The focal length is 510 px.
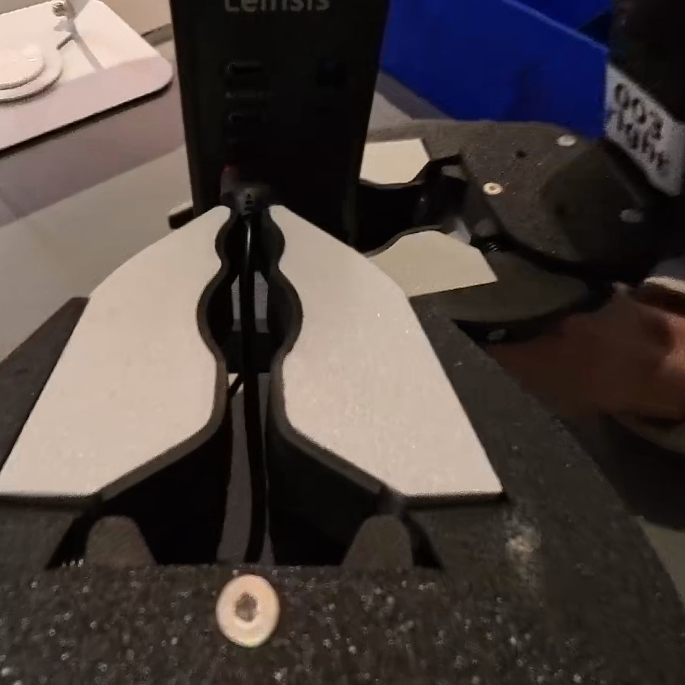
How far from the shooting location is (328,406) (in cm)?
7.7

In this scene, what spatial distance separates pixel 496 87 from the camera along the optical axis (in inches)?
14.35

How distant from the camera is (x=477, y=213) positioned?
18.9 cm

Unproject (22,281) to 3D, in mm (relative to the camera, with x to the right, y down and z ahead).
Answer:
(-185, -35, 269)

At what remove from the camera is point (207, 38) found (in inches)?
4.08

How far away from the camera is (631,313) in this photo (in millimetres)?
222

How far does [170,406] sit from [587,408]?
0.916 feet

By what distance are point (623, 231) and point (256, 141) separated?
12.1cm

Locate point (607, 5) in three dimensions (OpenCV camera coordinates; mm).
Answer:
(231, -301, 454)

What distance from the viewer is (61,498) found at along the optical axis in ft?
0.203

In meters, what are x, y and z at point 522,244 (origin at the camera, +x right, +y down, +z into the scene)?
(0.055, -0.033, 0.171)

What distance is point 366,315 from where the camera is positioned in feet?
0.305

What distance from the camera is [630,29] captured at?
149 millimetres

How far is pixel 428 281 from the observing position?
0.164 m
